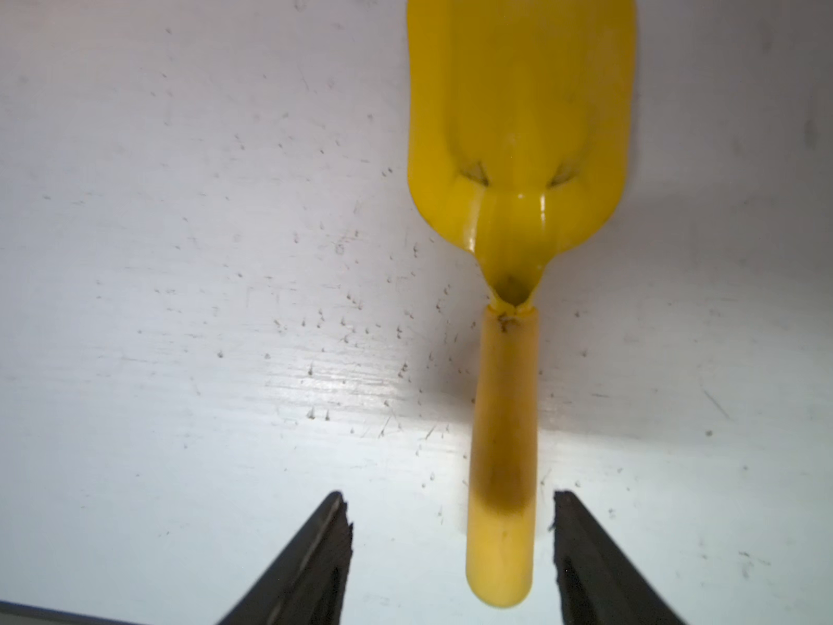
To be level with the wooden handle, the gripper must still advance 1.7 cm.
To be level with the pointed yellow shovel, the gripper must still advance 4.8 cm.
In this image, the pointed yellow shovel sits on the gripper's right.
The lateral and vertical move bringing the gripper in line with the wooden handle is 1.7 cm to the right and 0.5 cm up.
